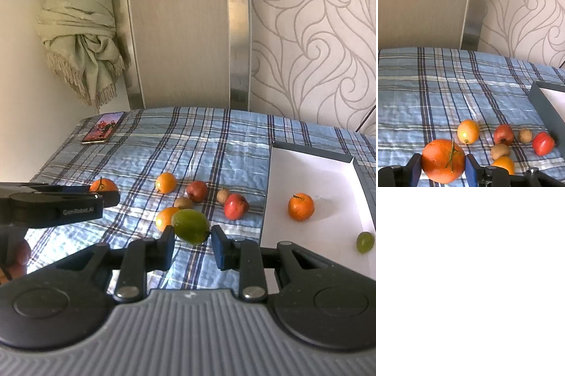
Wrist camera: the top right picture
### How much more depth does the plaid-covered worktop near x=393, y=106 have than the orange near x=442, y=164 in inches? Return JSON.
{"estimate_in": 6.3}

### Tell me how far into the scene point x=399, y=175 sits, measured from the camera. Report lengths in inches. Return JSON.
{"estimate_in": 3.6}

### Tell me how much more distant point x=481, y=70 is than point x=393, y=154. Report lengths in inches. Return JSON.
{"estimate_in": 9.5}

### Between point x=479, y=122 and the plaid-covered worktop near x=393, y=106, how far is it in inches? Return JSON.
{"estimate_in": 5.6}

